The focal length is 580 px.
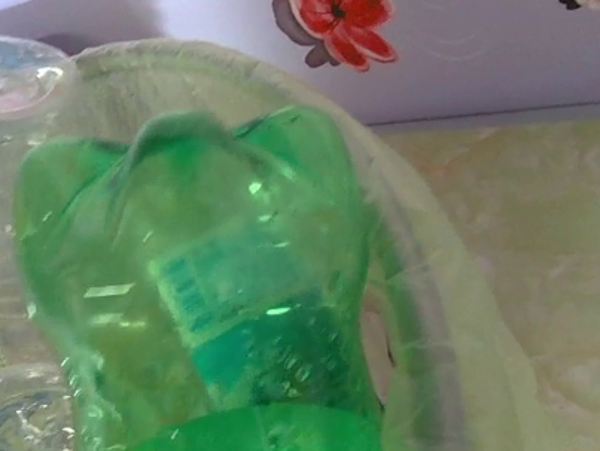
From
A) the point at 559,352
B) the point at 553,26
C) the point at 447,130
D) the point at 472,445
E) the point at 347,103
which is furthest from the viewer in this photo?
the point at 347,103

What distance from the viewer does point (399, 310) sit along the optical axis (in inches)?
4.03

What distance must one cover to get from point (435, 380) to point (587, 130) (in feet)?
1.229

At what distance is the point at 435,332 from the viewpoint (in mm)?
97

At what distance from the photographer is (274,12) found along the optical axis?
428 millimetres

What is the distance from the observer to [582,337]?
0.349m

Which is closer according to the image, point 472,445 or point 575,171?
point 472,445

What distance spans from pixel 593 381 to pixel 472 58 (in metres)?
0.233

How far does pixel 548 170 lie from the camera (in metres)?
0.409

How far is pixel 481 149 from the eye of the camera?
1.443 ft

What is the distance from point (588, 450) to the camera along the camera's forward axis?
320mm

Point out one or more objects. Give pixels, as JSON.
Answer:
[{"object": "translucent green bottle", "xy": [210, 352]}]

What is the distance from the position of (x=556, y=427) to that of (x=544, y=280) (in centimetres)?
9.3

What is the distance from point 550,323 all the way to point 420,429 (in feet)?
0.997

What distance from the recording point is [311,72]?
1.559ft

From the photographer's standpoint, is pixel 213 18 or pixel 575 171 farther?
pixel 213 18

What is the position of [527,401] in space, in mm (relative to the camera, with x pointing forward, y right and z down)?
(345, 137, 106)

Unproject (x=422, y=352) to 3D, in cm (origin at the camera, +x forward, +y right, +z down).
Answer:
(9.6, 2.0, 2.1)
